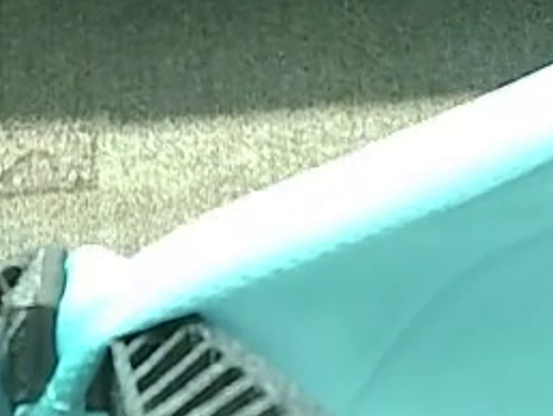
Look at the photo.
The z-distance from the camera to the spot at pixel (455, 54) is 12.6 inches.
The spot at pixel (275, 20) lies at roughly 12.8 inches from the camera.
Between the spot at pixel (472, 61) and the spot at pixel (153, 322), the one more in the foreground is the spot at pixel (153, 322).
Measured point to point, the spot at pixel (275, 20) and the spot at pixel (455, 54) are 2.3 inches apart.
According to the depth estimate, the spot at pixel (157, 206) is 12.4 inches from the camera.
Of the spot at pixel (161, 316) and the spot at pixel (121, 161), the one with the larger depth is the spot at pixel (121, 161).
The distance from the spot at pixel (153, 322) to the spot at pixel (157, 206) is 7.9 inches.
